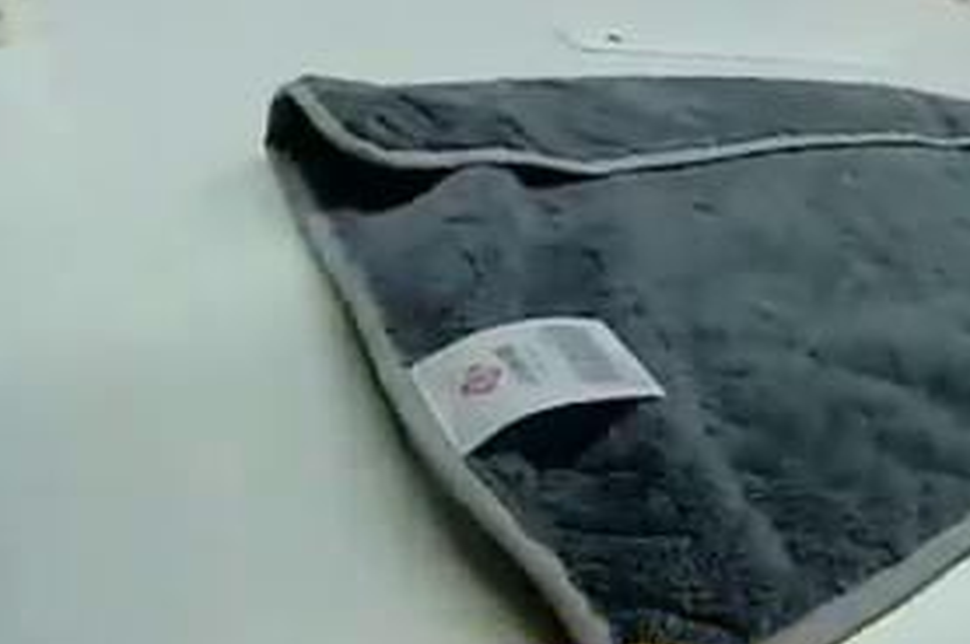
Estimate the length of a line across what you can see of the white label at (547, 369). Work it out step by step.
Real span ~ 4.4 cm
Edges: (430, 405), (624, 347)
Span in the image = sqrt((624 - 430)**2 + (405 - 347)**2) = 202 px
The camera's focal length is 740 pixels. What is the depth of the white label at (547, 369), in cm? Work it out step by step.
Distance from the camera = focal length * real span / span in the image = 740 * 4.4 / 202 = 16.1 cm
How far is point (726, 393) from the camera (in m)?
0.179
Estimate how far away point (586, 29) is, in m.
0.475
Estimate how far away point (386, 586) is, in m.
0.135
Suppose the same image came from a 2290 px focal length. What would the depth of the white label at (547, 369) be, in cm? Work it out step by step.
Distance from the camera = focal length * real span / span in the image = 2290 * 4.4 / 202 = 49.9 cm
